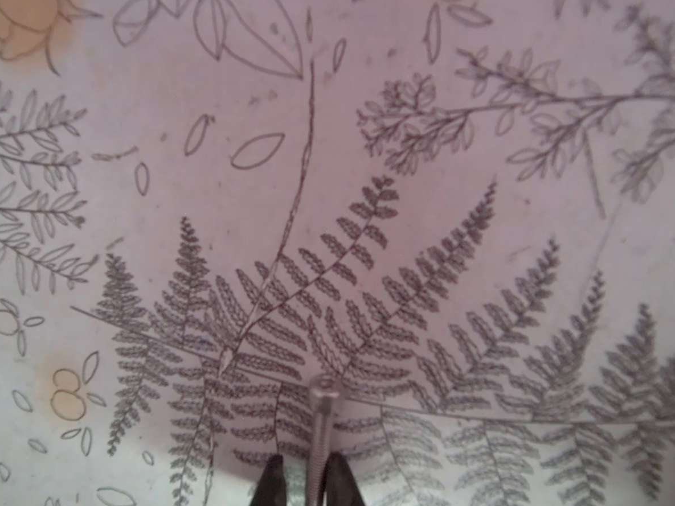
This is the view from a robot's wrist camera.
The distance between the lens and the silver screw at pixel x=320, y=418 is 4 in.
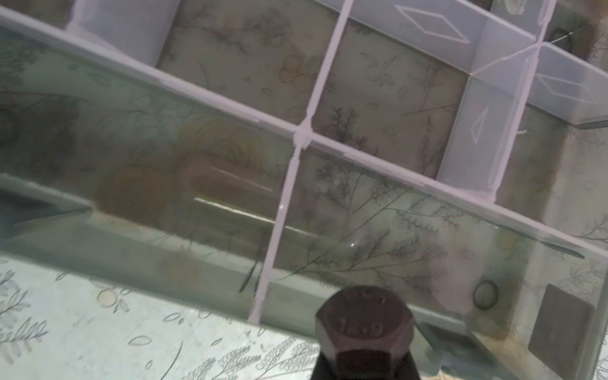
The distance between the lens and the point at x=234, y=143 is 7 in.
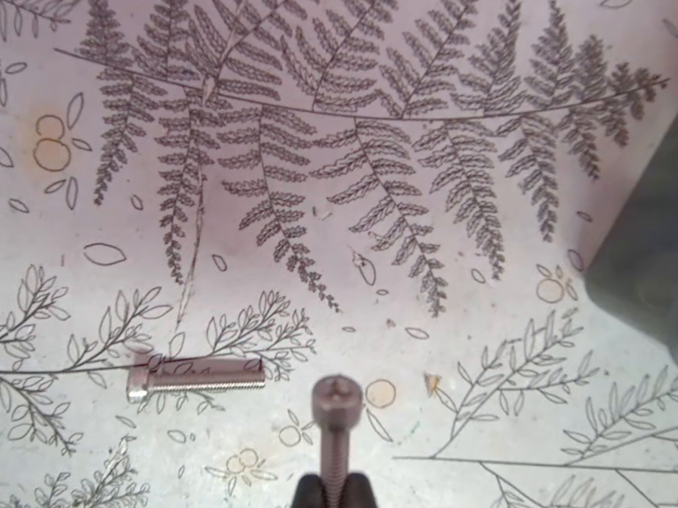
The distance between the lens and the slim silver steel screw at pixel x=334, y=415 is 4 in.
